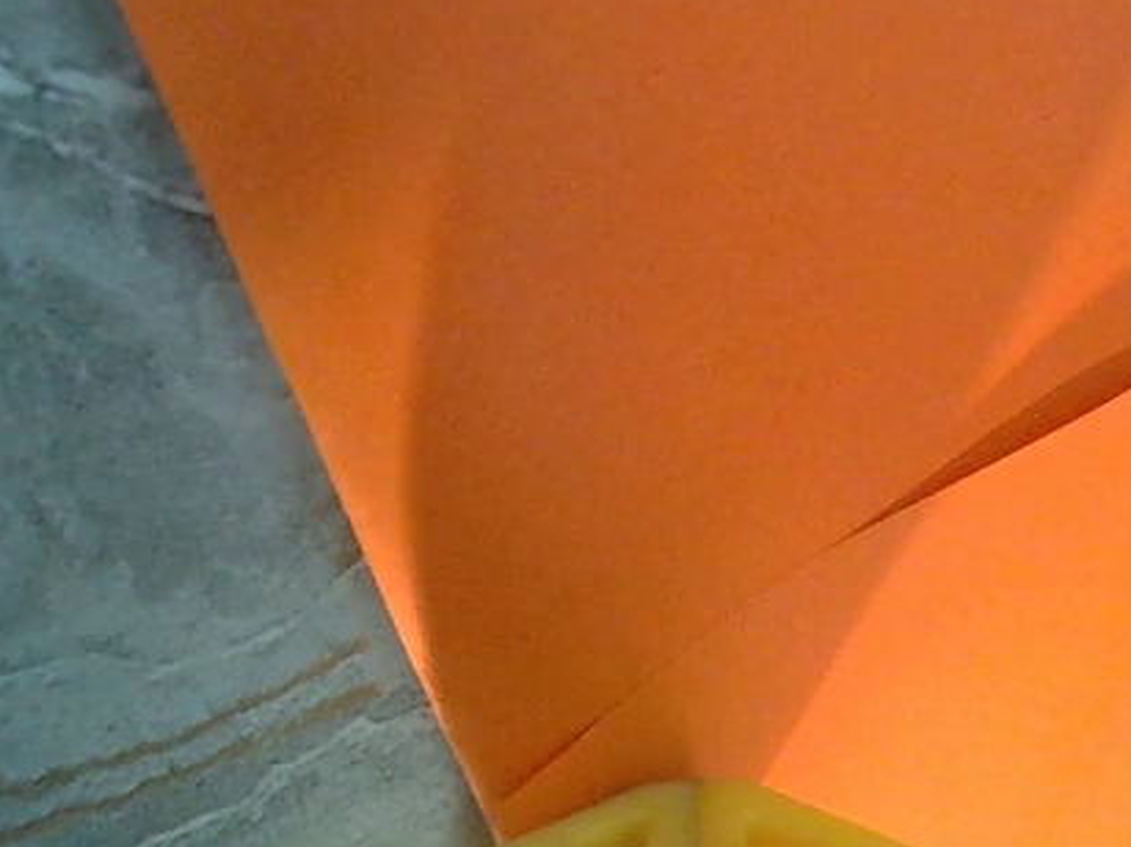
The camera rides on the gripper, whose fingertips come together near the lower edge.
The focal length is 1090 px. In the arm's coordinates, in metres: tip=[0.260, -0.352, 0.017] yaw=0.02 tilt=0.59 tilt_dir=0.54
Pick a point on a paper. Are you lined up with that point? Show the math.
Paper: pixel (688, 241)
Going straight down, the gripper lands at: (683, 837)
Error right in the image ≈ -0.001 m
Error up in the image ≈ 0.051 m
Image right, in the arm's axes = (cos(yaw), sin(yaw)) = (cos(0.02), sin(0.02)) = (1.000, 0.020)
Image up, in the arm's axes = (-sin(yaw), cos(yaw)) = (-0.020, 1.000)
Move = error right × image right + error up × image up = -0.001 × (1.000, 0.020) + 0.051 × (-0.020, 1.000) = (-0.002, 0.051) m
Goal = tip + move = (0.260, -0.352) + (-0.002, 0.051) = (0.258, -0.301) m
Length of the move = √((-0.002)² + 0.051²) = 0.051 m
Lined up (within 0.02 m)? 0.051 ≥ 0.02, so no
